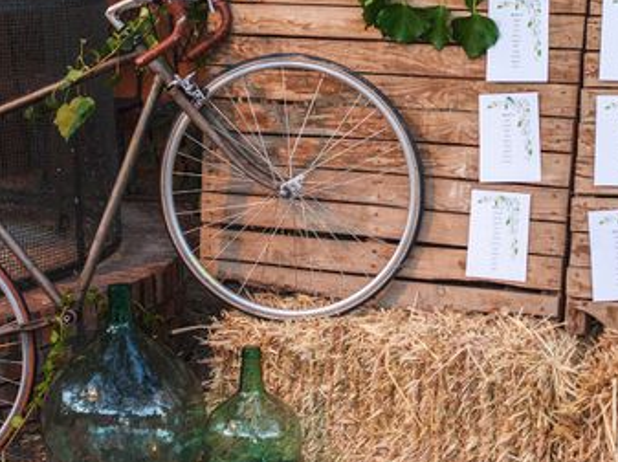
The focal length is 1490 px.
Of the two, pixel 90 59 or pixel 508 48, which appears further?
pixel 90 59

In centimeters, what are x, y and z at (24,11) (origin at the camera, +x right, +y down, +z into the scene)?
(-98, -75, 521)

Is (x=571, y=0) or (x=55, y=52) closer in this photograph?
(x=571, y=0)

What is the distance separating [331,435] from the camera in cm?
478

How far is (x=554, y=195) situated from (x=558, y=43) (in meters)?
0.47

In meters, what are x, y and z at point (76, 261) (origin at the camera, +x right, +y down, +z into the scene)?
(-0.84, 0.11, 5.43)

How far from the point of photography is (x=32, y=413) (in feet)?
16.2

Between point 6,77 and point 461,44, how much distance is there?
1611mm

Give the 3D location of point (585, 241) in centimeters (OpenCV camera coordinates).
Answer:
(85, 3, 451)

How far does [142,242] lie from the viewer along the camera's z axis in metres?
5.94

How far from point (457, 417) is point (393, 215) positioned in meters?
0.69

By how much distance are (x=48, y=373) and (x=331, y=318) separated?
2.98ft

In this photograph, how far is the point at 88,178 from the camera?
5.67m

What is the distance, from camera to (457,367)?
4.51 m

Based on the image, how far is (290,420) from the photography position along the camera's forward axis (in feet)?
14.9

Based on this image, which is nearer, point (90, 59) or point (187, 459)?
point (187, 459)

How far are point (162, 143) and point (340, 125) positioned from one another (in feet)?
5.84

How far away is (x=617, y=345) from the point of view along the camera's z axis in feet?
14.4

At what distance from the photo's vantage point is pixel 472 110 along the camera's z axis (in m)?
4.64

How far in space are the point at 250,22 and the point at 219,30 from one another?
0.38 ft

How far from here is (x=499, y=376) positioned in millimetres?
4439
